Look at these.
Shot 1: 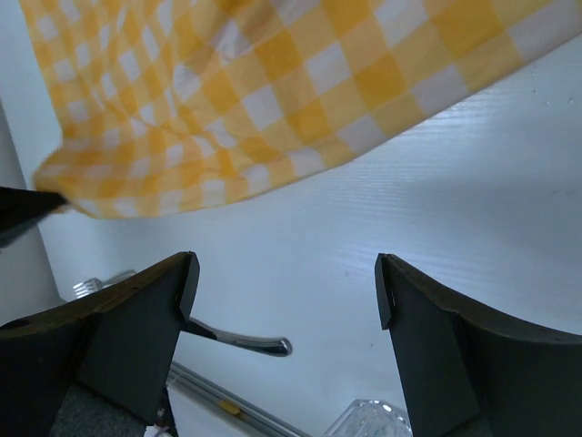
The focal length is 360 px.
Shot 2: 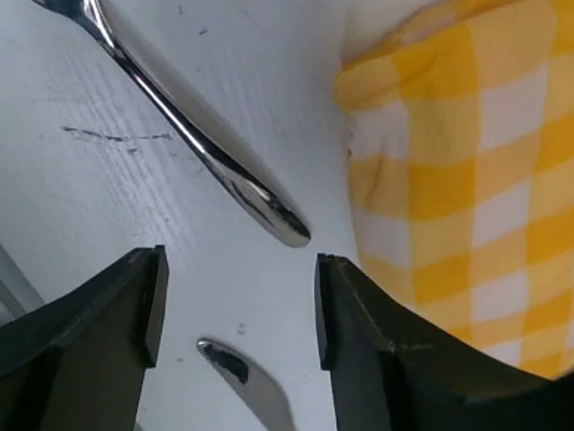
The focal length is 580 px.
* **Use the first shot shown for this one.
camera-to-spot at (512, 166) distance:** 19.3 cm
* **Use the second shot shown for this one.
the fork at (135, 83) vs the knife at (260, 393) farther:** the knife
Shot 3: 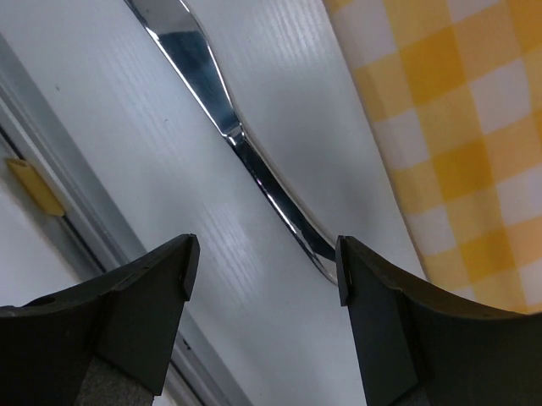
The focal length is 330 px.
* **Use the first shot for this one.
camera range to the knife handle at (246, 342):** 38.6 cm
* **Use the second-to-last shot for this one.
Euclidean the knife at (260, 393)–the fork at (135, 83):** 19.6 cm
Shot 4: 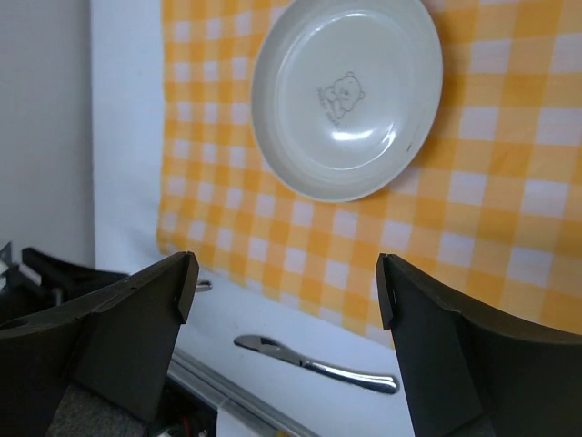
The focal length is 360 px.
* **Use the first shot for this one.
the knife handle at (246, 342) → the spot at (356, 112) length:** 27.1 cm
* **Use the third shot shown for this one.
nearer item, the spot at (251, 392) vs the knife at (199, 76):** the knife at (199, 76)
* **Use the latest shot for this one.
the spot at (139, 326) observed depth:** 10.4 cm
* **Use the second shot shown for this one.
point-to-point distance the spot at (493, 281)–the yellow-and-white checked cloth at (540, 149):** 7.0 cm
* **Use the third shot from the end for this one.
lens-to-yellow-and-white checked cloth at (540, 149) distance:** 21.1 cm
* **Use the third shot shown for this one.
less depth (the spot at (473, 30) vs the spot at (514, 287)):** the spot at (473, 30)
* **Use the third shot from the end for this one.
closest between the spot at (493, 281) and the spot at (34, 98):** the spot at (34, 98)
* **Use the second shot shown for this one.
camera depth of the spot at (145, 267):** 13.8 cm
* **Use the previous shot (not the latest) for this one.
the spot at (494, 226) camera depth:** 17.0 cm
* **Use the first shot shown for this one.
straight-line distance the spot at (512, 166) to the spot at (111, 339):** 20.2 cm
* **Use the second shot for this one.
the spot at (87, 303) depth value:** 10.4 cm
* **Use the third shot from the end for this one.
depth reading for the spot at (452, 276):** 24.7 cm
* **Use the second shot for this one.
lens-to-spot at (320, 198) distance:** 24.2 cm
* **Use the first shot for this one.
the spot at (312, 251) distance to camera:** 29.3 cm
